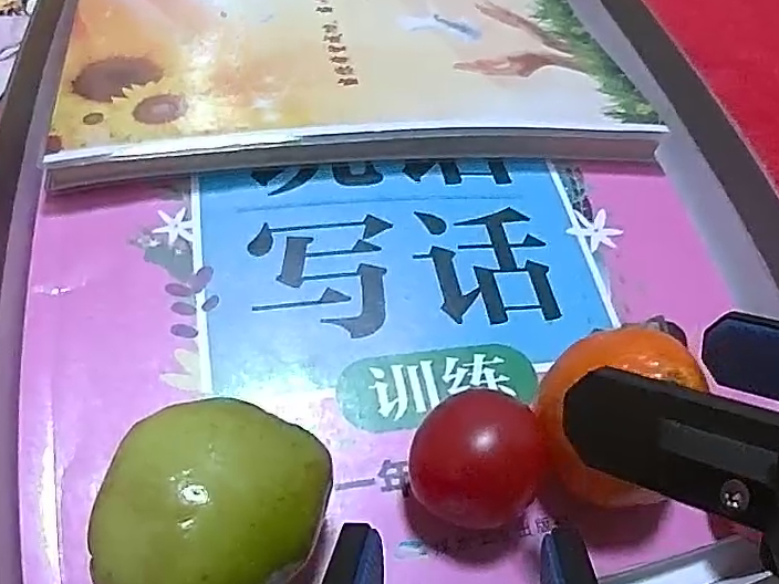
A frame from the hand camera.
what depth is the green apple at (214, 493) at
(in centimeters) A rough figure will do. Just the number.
11
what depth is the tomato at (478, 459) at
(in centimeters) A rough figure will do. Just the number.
14
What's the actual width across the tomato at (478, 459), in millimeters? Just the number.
28
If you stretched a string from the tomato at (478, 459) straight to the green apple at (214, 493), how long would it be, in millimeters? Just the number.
55
